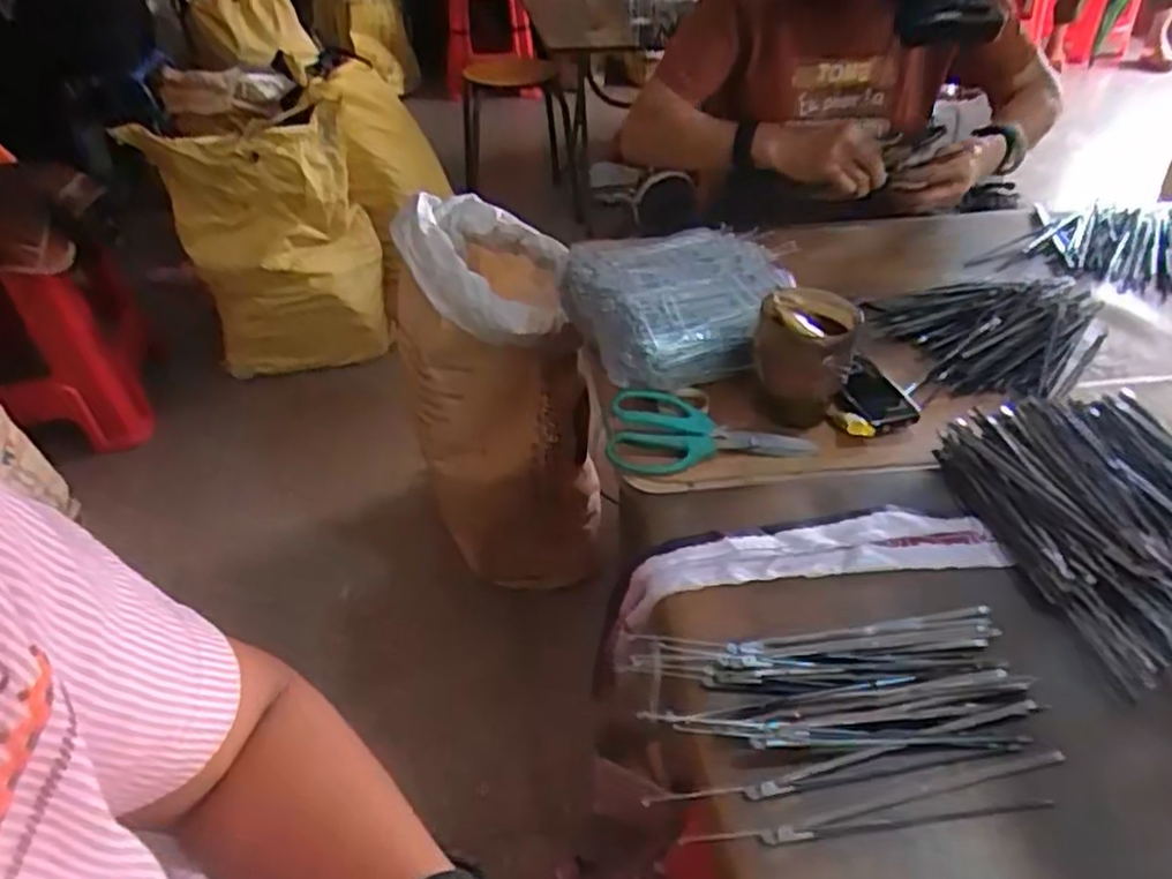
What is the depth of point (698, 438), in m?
0.683
